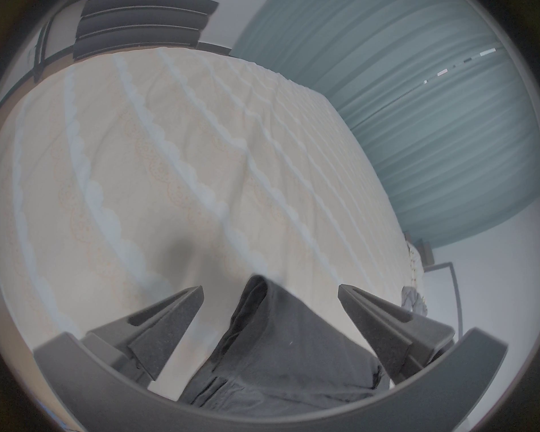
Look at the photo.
what is distance of the spot at pixel 244,310 to the camera
Tell me briefly.
Answer:
Approximately 10.7 cm.
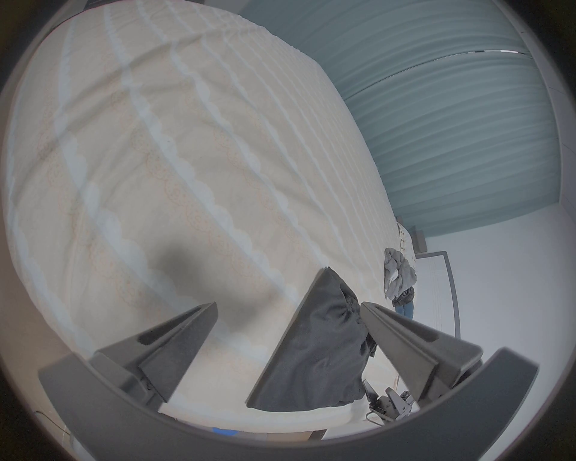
what is distance of the spot at pixel 274,175 to the camera
Tell me briefly.
Answer:
Approximately 20.1 cm.
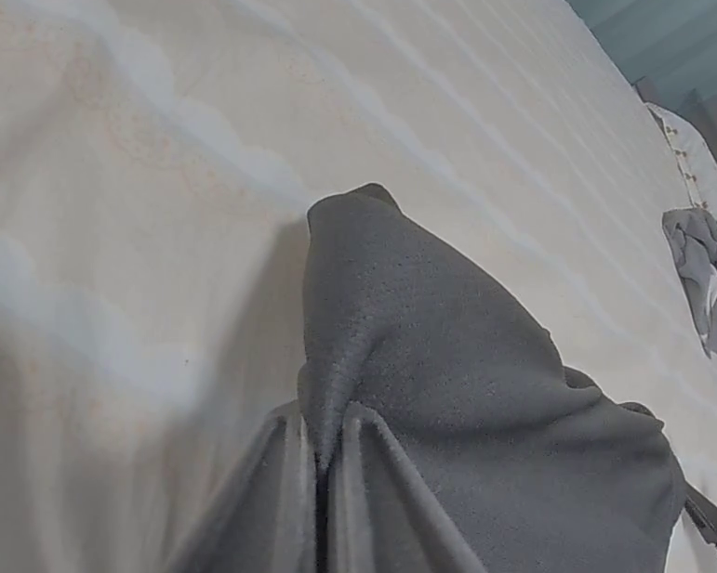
what is distance of the spot at pixel 443,4 to the camera
Tell me briefly.
Answer:
Approximately 35.2 cm.
